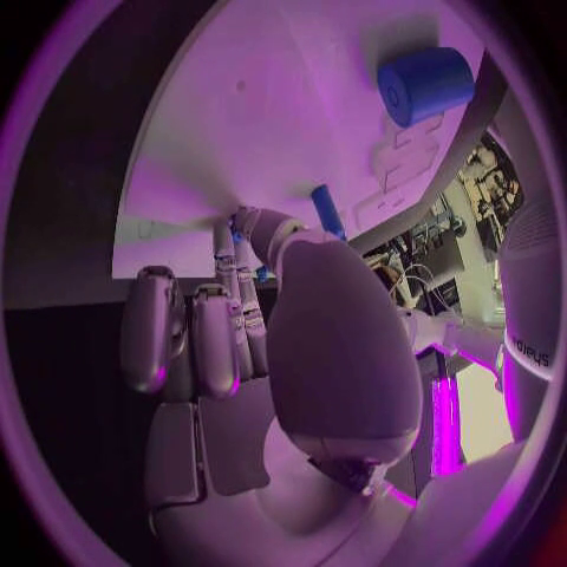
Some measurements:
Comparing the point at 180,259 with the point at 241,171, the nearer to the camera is the point at 241,171.
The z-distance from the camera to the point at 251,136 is 8 centimetres.
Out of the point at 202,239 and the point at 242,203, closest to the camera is the point at 242,203.
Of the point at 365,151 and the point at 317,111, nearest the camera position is the point at 317,111.
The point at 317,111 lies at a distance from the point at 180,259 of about 17 centimetres.
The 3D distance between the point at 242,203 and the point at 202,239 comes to 5 centimetres.
